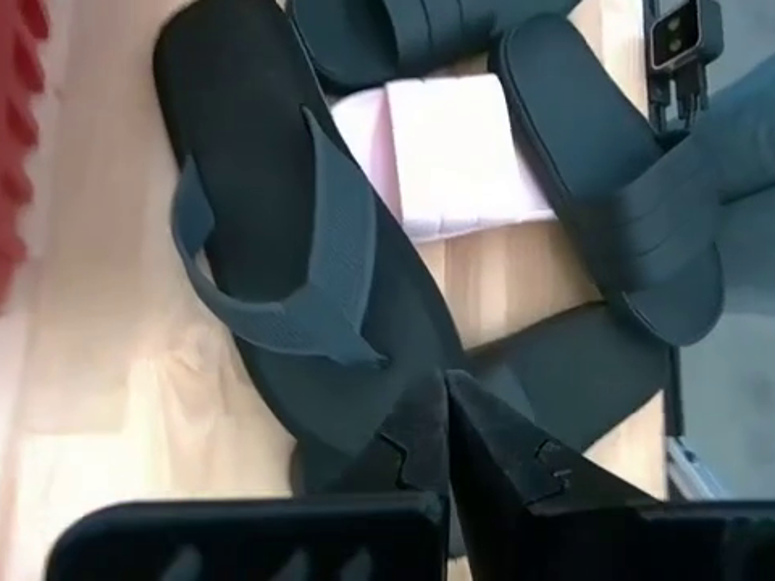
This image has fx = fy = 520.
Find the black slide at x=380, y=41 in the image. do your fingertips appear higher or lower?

lower

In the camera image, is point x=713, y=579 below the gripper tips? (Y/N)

Y

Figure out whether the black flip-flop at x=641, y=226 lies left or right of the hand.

right

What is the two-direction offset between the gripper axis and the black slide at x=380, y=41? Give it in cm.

left: 2.1 cm / up: 9.4 cm

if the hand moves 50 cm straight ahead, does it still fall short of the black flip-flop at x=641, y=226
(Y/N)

N

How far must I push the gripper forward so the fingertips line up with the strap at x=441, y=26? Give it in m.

0.255 m

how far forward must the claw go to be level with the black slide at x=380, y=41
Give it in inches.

10.4 in

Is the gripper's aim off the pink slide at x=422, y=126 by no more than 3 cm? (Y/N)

N

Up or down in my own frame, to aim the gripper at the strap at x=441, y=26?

up

